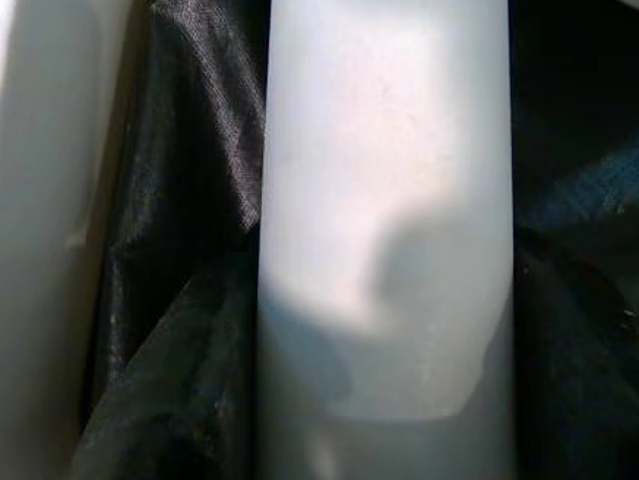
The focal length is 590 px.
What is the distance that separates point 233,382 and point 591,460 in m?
0.040

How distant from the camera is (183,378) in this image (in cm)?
6.5

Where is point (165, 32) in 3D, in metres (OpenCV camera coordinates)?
(-0.025, -0.034, 0.094)

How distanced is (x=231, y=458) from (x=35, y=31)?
6.0cm

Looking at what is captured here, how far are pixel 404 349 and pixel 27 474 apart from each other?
60 millimetres

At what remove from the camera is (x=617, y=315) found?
0.069 m

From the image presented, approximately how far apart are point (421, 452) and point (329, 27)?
0.056 m

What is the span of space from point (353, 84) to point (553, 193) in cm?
4.6

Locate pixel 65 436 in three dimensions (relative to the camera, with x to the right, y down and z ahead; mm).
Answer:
(-41, 31, 97)

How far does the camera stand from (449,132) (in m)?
0.077

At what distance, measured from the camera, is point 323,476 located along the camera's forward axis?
0.243 feet

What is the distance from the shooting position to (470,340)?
2.92 inches

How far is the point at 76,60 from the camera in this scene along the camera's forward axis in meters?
0.086

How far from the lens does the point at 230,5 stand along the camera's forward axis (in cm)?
9.5

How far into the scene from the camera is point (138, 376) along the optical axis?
67 millimetres

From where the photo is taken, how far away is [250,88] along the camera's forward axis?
96 mm

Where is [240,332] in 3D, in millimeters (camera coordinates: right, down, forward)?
(-10, 11, 74)

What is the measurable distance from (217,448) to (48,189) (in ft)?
0.143
